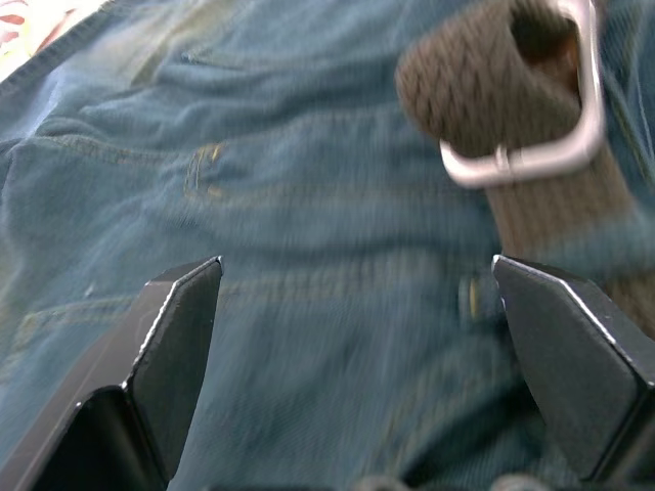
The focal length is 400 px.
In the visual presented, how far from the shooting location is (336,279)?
131mm

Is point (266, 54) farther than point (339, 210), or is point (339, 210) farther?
point (266, 54)

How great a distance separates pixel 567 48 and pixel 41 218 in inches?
9.49

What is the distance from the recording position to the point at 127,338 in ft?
0.216

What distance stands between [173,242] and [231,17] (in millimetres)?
193

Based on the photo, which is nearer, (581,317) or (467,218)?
(581,317)

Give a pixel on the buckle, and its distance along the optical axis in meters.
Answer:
[533, 153], 0.112 meters

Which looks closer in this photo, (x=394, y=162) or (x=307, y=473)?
(x=307, y=473)

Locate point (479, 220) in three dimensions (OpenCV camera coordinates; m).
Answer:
(0.047, -0.008, 0.123)

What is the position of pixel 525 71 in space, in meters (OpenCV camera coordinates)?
(0.053, -0.047, 0.106)

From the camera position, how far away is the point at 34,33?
1.374ft

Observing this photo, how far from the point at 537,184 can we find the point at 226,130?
0.140 m

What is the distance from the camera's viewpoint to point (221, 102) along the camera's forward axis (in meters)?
0.211

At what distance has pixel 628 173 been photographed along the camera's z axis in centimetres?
11.0

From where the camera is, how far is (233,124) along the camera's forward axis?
0.639ft

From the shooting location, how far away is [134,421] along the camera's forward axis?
0.061 meters

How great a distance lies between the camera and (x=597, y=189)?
0.105m

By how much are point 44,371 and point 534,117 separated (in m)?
0.196
